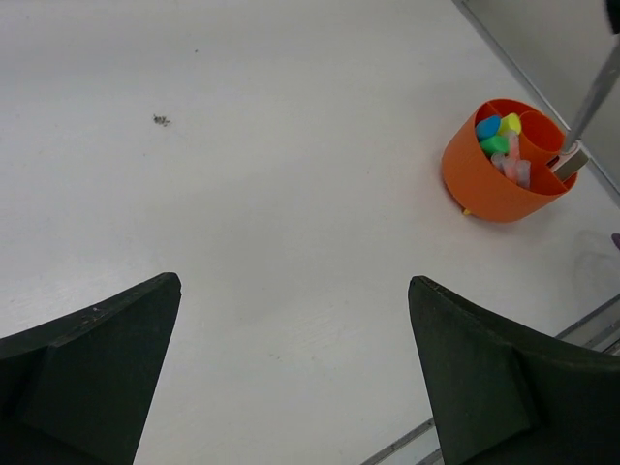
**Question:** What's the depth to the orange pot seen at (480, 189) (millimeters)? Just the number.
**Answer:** 458

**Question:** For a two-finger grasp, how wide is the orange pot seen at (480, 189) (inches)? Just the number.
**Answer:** 5.7

